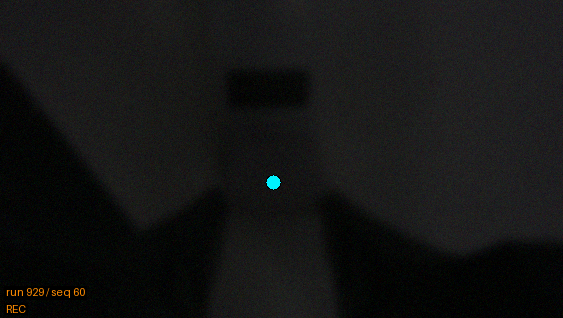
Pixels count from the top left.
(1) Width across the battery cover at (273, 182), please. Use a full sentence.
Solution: The span of the battery cover at (273, 182) from edge to edge is 48 mm.
